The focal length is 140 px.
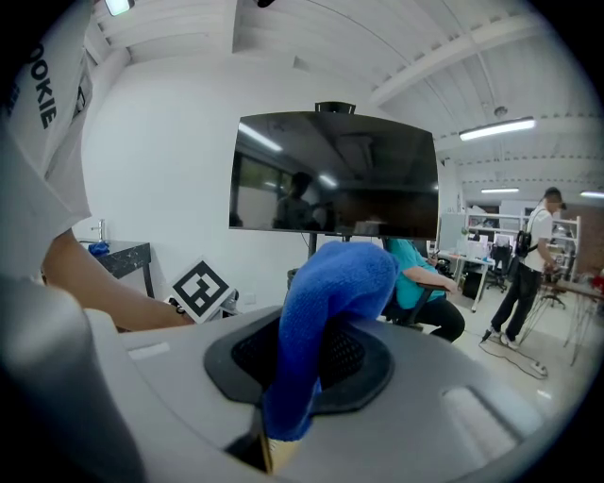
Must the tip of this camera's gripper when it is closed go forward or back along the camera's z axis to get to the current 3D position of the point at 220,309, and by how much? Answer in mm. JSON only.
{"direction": "forward", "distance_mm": 33}

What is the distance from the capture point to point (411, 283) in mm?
844

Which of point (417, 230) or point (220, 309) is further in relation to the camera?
point (417, 230)

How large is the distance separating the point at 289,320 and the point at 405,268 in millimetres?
1088

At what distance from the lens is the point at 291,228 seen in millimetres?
737

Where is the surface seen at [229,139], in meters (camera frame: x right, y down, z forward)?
(-0.615, -0.836, 0.993)

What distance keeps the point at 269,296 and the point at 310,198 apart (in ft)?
3.02

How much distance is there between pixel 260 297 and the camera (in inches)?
45.59

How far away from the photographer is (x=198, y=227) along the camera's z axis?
99.5cm

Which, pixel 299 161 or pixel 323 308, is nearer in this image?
pixel 323 308

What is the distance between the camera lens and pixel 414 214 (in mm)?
674

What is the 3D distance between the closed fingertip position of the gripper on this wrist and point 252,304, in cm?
123.8

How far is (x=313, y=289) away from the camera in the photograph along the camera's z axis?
0.07 metres

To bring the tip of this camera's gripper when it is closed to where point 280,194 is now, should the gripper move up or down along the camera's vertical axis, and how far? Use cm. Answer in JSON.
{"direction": "up", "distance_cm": 27.5}

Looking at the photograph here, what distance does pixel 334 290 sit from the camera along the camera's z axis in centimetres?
7.4

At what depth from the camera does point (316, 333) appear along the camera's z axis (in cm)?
7.5

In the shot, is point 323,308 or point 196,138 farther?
point 196,138

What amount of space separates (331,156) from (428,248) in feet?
8.57

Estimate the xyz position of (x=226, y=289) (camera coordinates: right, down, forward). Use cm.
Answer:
(-9.0, 6.2, 15.4)

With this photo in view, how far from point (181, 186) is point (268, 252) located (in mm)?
912

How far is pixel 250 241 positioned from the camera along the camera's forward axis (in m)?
1.10

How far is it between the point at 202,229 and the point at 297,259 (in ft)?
2.71

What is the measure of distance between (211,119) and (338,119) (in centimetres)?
108.8

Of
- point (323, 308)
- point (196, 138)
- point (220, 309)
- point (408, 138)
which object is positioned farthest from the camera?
point (196, 138)

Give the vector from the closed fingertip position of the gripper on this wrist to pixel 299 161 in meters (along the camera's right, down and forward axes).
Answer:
(-0.006, -0.449, 0.587)

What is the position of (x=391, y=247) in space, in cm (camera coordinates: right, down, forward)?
(68.1, 7.9, 98.4)

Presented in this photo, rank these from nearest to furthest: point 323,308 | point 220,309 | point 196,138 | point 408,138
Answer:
point 323,308, point 220,309, point 408,138, point 196,138
